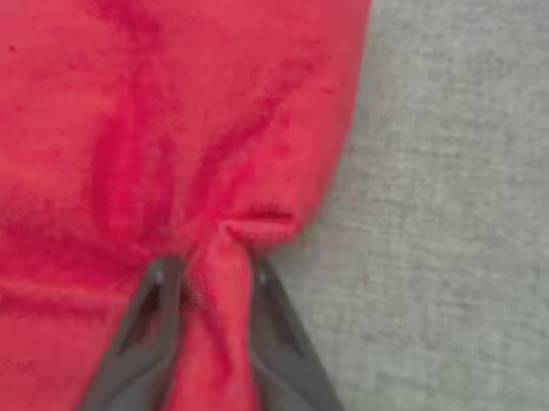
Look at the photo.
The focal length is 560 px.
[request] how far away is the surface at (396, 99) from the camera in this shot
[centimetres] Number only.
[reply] 12.1
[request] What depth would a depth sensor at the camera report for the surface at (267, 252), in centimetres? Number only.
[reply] 9.9
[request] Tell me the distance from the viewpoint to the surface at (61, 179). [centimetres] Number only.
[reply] 9.5
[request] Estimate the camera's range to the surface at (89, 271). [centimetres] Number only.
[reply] 9.3
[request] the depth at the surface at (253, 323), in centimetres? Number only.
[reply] 8.4
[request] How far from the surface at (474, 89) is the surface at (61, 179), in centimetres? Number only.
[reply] 8.5
